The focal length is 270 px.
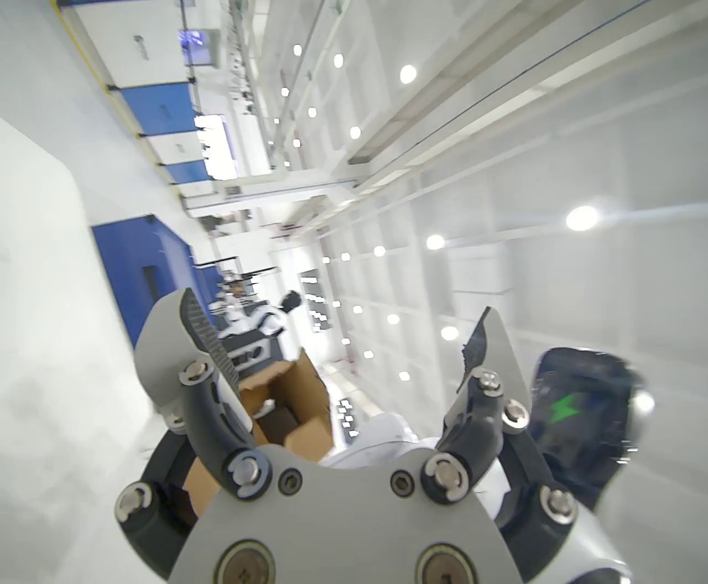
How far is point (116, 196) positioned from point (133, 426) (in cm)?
307.1

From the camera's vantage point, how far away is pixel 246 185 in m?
5.871

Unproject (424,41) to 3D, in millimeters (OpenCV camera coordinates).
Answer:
(1045, -3384, 3264)

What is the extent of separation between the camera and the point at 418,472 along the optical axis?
6.0 centimetres

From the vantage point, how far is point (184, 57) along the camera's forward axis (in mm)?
2981

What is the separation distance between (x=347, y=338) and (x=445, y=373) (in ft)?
10.578

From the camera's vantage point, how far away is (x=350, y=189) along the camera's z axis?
6.246m

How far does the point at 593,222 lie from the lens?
8.891 feet

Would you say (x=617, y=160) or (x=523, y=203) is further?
(x=523, y=203)

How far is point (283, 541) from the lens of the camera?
0.048 m

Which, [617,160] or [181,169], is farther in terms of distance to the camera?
[181,169]

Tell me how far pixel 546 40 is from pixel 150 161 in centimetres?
578.7

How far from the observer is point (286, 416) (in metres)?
0.225

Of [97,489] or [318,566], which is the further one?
[97,489]

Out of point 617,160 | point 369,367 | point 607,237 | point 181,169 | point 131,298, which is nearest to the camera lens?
point 131,298

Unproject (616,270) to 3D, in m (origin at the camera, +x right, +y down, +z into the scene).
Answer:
(2.858, -0.305, 2.605)

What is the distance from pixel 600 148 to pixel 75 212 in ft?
13.114

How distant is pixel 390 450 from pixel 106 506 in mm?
468

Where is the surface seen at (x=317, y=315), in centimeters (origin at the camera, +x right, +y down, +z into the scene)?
(-77.3, 46.9, 749.1)

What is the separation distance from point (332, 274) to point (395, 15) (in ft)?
18.161

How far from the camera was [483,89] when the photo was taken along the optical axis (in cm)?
323.9

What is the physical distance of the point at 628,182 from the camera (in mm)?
2359

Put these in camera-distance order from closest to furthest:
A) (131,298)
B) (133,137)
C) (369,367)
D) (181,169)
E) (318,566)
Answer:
(318,566)
(131,298)
(133,137)
(181,169)
(369,367)
